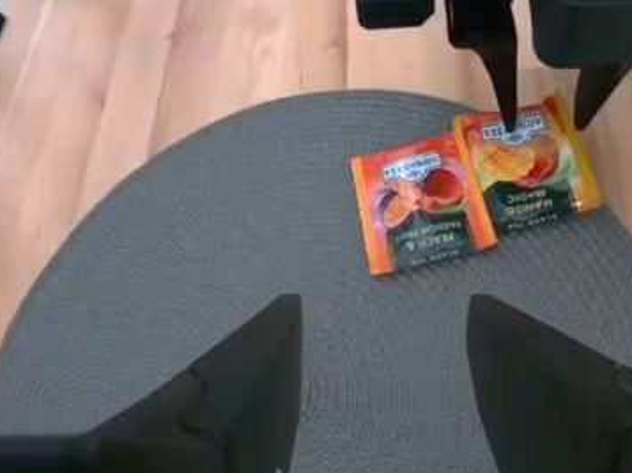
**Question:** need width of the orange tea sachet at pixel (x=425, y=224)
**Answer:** 6.3 centimeters

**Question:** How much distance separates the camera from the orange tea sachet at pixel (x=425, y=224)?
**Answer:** 30.2 centimeters

